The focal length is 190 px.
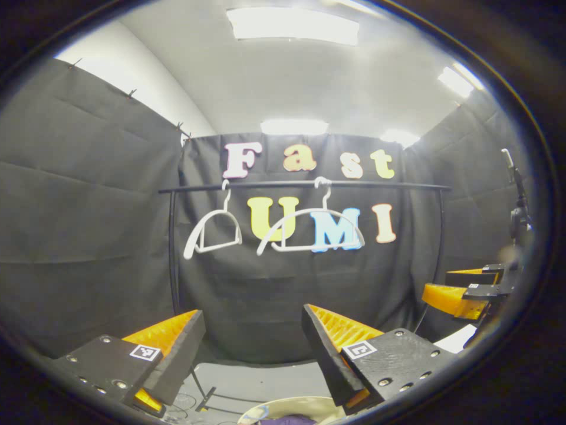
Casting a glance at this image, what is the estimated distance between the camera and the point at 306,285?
1.061 meters

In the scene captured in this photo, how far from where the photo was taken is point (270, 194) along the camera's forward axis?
124.1 centimetres

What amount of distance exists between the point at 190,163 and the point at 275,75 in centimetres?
169.3

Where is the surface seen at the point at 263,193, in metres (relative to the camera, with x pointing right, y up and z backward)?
(-0.129, 0.145, -1.242)

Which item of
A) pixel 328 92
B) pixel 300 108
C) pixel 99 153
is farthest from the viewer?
pixel 300 108

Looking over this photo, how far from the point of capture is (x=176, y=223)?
1.166 meters

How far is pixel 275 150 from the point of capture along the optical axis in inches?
52.73

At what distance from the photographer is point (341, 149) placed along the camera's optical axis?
1299 mm

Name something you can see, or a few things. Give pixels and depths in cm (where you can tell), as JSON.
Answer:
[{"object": "black rail", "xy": [305, 184], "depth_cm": 52.7}, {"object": "pale round hamper", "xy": [293, 406]}]

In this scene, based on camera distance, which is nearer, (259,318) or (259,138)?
(259,318)

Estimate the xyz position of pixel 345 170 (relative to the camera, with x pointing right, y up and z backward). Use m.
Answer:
(0.458, 0.335, -1.269)

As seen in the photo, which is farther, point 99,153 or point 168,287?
point 168,287

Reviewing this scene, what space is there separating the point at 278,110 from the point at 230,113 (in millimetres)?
774

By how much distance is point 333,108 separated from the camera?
2361mm

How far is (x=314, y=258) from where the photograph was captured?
43.37 inches

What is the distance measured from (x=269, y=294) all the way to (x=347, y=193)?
87.4cm

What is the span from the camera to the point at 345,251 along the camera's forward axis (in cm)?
111.8

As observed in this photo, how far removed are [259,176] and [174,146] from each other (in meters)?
0.771
